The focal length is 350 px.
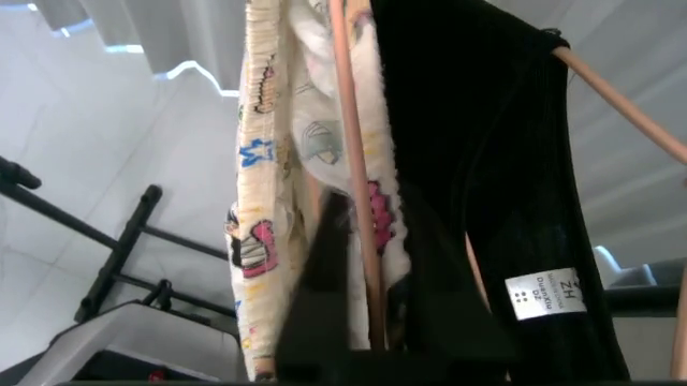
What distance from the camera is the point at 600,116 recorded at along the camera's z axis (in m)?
0.75

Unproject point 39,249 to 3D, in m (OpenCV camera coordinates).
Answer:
(-0.833, 0.156, 0.952)

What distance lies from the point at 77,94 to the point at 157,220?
500 mm

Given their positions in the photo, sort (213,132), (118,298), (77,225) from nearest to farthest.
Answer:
(77,225), (118,298), (213,132)

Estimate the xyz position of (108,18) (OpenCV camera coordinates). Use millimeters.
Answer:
(-721, -543, 1073)

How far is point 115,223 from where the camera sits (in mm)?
1015

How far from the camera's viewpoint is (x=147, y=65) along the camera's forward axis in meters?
1.19

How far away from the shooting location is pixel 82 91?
3.660 feet

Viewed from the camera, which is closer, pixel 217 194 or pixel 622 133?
pixel 622 133

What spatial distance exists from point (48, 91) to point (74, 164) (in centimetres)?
27.1

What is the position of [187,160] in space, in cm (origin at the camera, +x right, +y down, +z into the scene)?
(-49.4, -10.5, 112.1)

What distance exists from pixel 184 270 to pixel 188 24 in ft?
2.37

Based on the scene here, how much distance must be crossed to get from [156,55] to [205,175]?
1.402ft

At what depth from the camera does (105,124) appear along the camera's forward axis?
1100 millimetres

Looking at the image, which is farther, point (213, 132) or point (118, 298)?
point (213, 132)

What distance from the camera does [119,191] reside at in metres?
1.05

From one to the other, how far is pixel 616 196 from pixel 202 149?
1.24m

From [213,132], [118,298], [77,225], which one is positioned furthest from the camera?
[213,132]

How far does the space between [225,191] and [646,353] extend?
56.56 inches

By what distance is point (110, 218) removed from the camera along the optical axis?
3.332 ft

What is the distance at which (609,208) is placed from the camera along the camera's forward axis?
101.1 centimetres

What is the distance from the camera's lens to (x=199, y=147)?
3.746ft

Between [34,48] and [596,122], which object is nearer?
[596,122]
